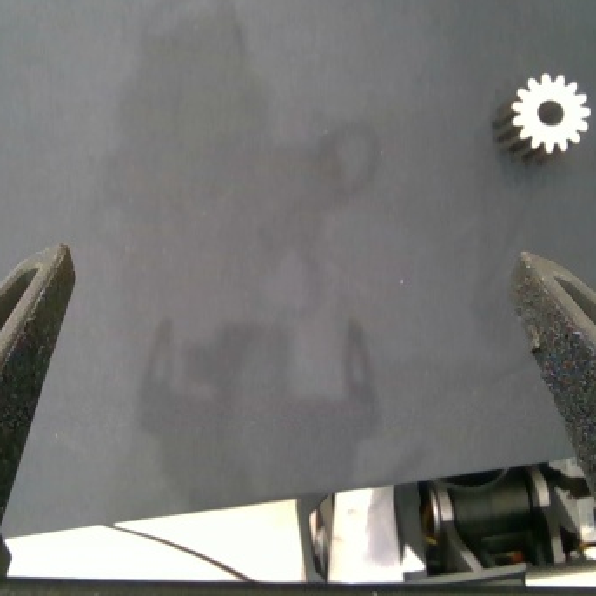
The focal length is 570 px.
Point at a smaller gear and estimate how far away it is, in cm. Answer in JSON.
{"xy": [541, 125], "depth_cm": 30.7}
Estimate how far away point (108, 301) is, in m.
0.326
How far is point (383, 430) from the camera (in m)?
0.324
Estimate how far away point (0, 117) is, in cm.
32.9
